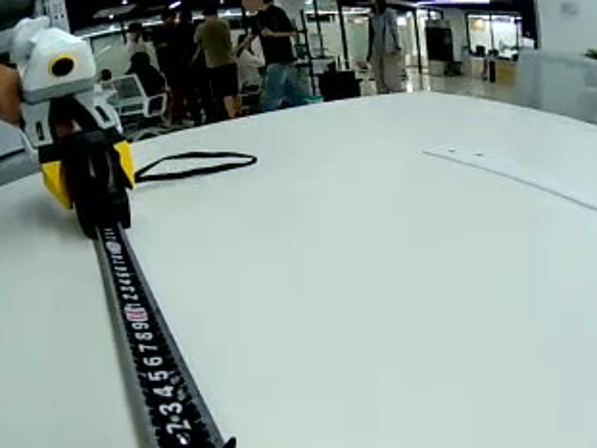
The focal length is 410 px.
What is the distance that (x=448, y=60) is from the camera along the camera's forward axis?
5.872 metres

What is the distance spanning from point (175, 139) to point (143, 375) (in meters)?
0.566

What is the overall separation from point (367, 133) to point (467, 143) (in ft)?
0.472

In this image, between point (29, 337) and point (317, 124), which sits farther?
point (317, 124)

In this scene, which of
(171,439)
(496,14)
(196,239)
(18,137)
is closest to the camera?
(171,439)

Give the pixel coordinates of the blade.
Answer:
(143,335)

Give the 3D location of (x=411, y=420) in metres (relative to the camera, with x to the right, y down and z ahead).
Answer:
(0.046, 0.070, 0.134)

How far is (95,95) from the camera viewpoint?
37.2 centimetres

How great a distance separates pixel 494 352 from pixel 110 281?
21.4cm

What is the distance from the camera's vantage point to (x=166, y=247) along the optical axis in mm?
275

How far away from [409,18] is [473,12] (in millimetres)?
1141

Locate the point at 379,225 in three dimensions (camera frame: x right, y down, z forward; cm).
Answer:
(5.8, 0.1, 28.7)

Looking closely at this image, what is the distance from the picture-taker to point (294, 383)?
6.08 inches

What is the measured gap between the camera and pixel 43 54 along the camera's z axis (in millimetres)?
298

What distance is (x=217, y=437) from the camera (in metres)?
0.111

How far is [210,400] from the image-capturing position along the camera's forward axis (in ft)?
0.477

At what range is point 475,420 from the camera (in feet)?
0.430

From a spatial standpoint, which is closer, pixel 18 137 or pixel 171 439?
pixel 171 439
